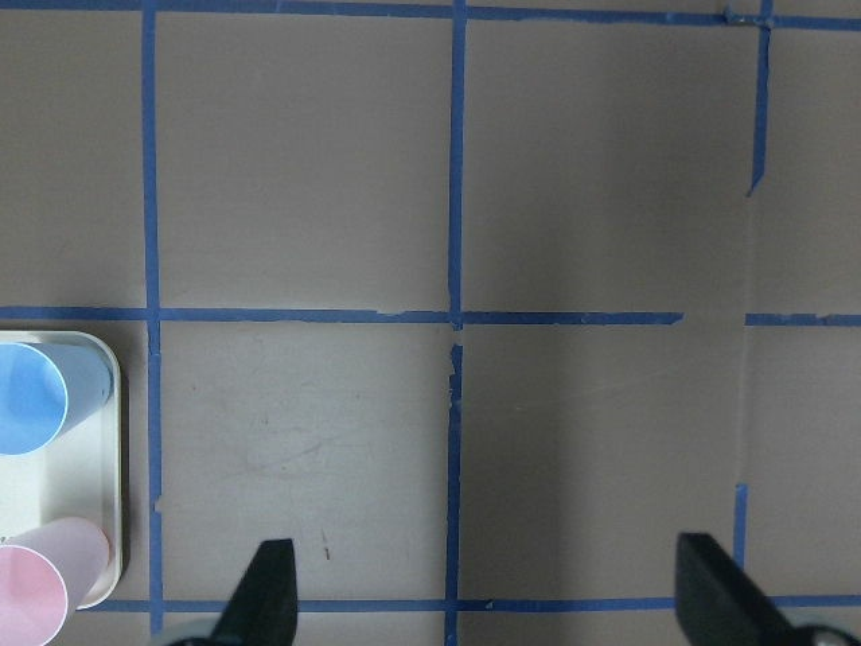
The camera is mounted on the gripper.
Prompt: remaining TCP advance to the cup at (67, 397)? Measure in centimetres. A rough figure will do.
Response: Estimated 25 cm.

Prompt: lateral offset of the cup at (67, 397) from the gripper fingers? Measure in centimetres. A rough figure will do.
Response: Something like 26 cm to the left.

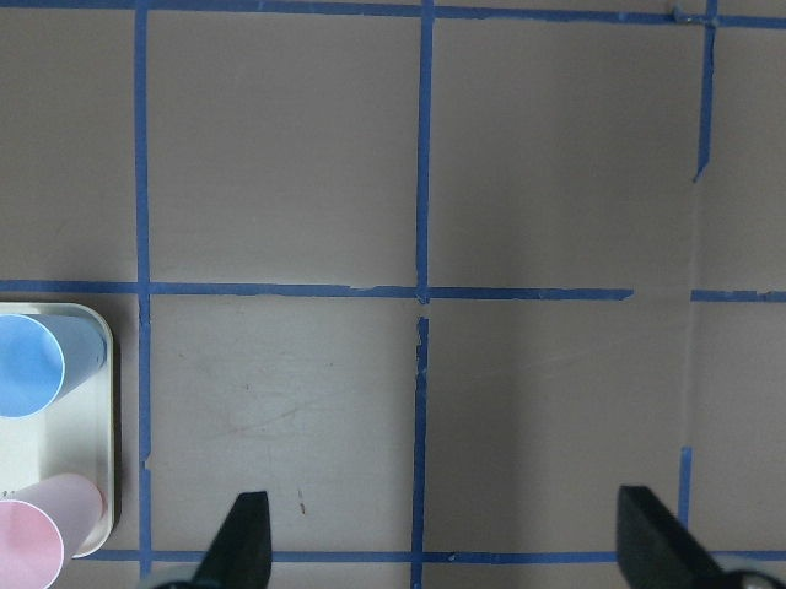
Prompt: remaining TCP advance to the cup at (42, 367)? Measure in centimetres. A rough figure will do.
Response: Estimated 31 cm.

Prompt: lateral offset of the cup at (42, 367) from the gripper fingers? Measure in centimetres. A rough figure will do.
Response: Something like 31 cm to the left.

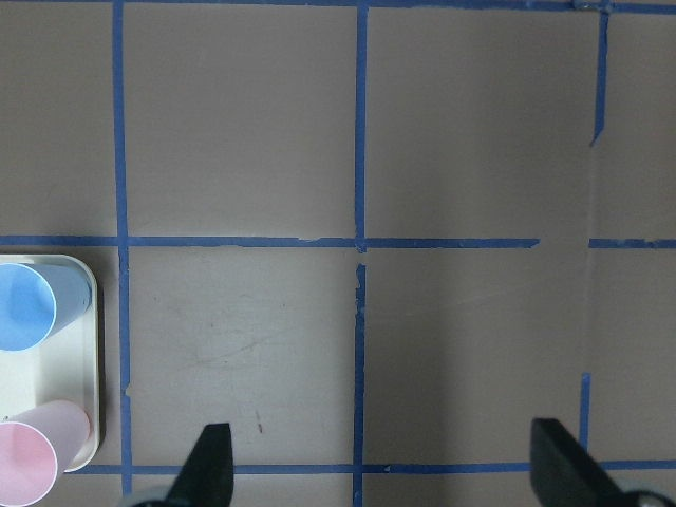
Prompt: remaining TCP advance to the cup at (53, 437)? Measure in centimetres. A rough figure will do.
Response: Estimated 26 cm.

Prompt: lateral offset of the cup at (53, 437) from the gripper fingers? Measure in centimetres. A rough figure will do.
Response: Something like 27 cm to the left.

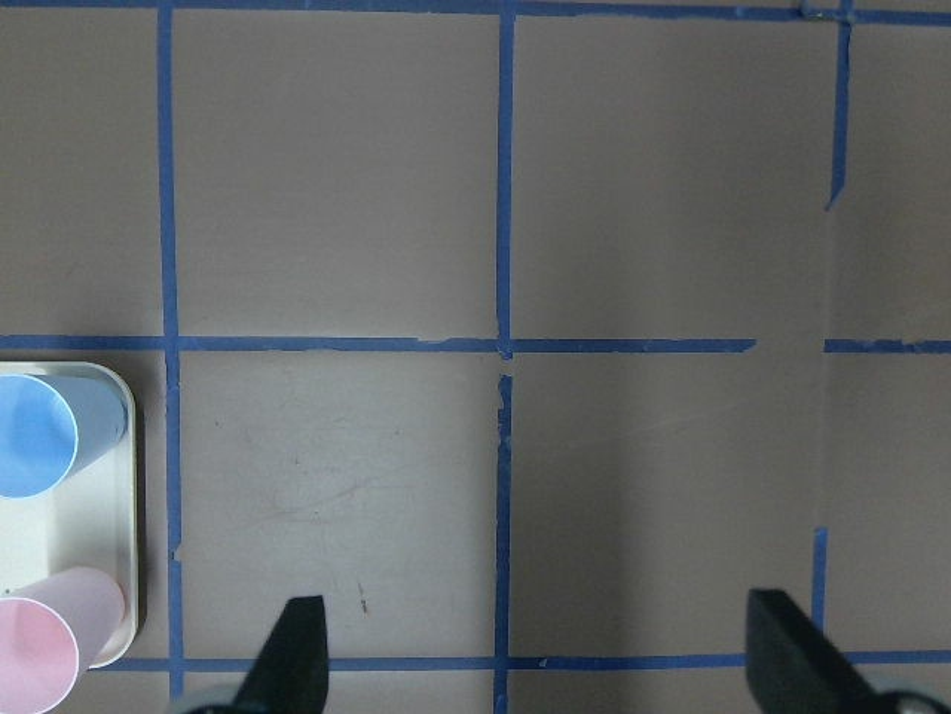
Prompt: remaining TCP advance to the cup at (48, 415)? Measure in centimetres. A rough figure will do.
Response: Estimated 32 cm.

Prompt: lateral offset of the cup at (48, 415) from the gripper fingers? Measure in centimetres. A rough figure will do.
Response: Something like 32 cm to the left.

